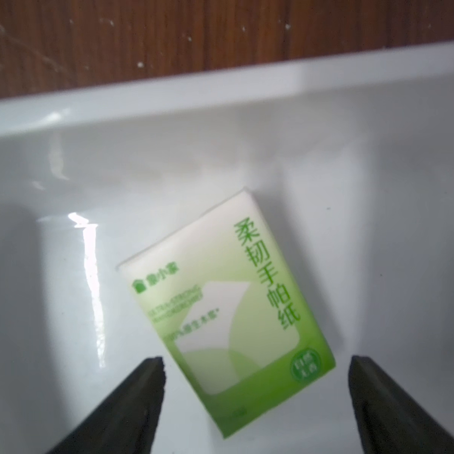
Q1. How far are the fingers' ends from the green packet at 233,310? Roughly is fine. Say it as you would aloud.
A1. Three centimetres.

